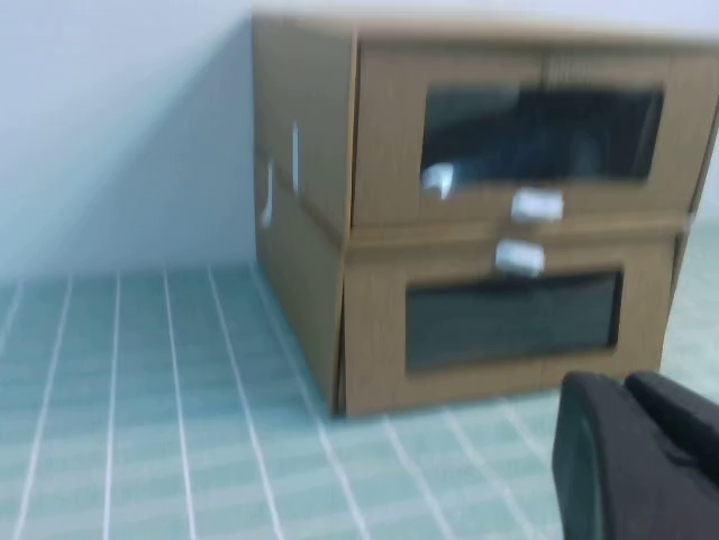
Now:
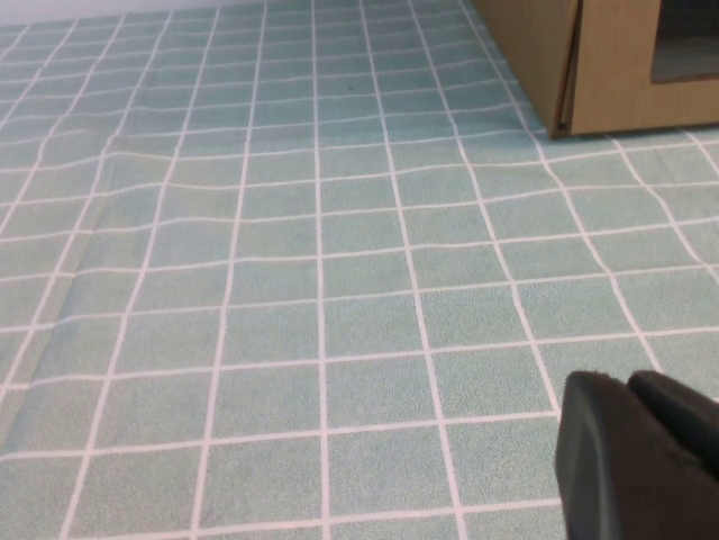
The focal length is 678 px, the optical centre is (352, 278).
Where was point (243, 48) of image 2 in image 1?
[42, 326]
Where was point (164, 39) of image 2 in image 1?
out of view
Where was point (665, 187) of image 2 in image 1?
[425, 468]
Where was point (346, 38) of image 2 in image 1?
[149, 314]
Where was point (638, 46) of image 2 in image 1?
[392, 347]
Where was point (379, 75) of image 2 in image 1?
[178, 355]
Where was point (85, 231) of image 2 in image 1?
out of view
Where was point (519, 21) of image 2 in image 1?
[301, 311]
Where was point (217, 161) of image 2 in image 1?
[2, 462]
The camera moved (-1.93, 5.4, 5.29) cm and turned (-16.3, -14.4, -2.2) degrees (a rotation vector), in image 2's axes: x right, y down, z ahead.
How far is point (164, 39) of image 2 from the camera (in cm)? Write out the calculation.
Same point in image 1: out of view, so can't triangulate
Estimated depth ≈ 63.8 cm
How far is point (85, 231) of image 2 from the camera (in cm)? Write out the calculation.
Same point in image 1: out of view, so can't triangulate
Estimated depth ≈ 40.0 cm
